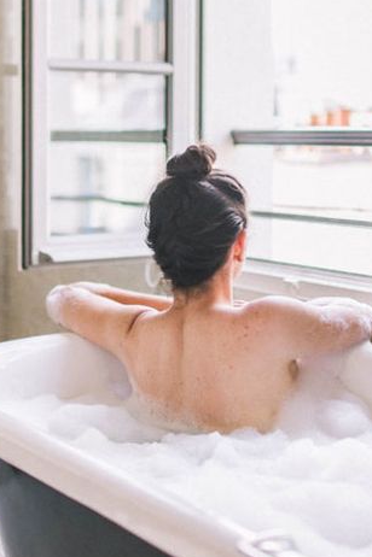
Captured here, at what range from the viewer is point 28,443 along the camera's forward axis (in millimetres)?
1738

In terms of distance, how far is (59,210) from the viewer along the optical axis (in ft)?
10.6

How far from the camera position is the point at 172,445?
2123mm

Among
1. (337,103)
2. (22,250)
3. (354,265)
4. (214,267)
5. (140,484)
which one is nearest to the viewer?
(140,484)

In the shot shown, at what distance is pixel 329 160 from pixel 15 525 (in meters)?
5.24

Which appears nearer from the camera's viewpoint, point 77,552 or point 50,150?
point 77,552

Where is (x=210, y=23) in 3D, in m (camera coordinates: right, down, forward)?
(0.08, -0.79, 3.48)

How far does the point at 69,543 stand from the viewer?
176 cm

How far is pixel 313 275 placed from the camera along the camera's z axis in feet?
9.99

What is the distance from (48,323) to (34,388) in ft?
3.38

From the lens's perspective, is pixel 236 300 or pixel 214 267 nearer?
pixel 214 267

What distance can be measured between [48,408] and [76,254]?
976mm

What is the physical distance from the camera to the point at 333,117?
21.8 feet

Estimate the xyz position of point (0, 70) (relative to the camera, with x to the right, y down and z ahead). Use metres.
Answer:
(-0.53, -0.60, 3.23)

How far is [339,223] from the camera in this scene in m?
3.66

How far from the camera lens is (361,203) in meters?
6.80

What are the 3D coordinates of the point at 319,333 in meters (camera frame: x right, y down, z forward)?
(0.26, 0.10, 2.22)

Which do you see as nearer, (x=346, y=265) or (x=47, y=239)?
(x=47, y=239)

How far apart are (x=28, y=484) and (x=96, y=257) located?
1.46 m

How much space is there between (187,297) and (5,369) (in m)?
0.42

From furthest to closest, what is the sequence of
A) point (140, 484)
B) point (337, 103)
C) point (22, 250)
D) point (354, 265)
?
point (337, 103) → point (354, 265) → point (22, 250) → point (140, 484)

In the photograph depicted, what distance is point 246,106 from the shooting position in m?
3.58

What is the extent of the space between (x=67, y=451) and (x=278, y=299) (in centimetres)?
67
